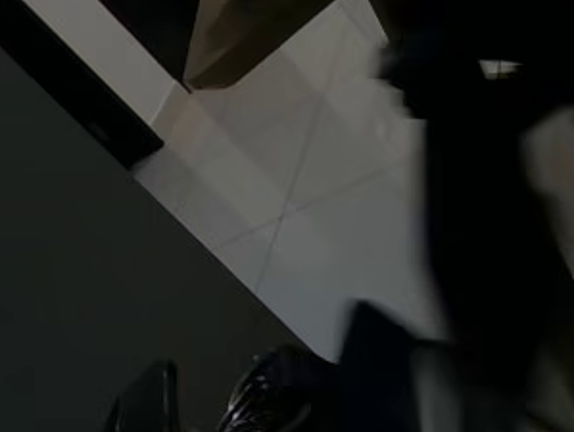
What's the depth of the surface at 129,431 in this frame?
A: 8cm B: 5cm
A
Taking the surface at 271,361 as the closer one, how much farther is the surface at 523,162?
A: 7cm B: 4cm
A
please estimate depth for the surface at 427,143
A: 38cm B: 17cm
B
Let me know the depth of the surface at 242,287.
A: 43cm B: 14cm C: 24cm
A
